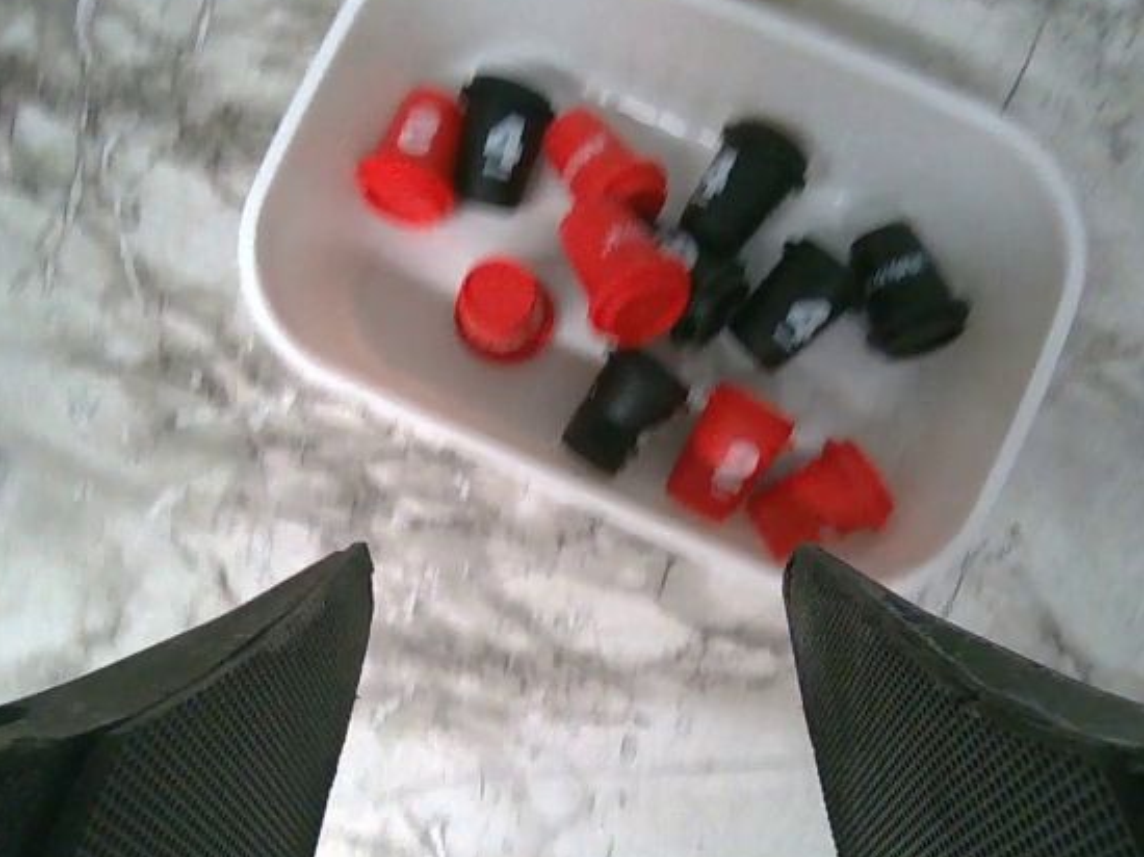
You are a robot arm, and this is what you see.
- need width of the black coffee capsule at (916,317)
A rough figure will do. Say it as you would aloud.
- One inch
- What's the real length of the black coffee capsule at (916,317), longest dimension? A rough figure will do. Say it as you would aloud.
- Two inches
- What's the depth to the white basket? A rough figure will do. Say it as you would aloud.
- Twelve inches
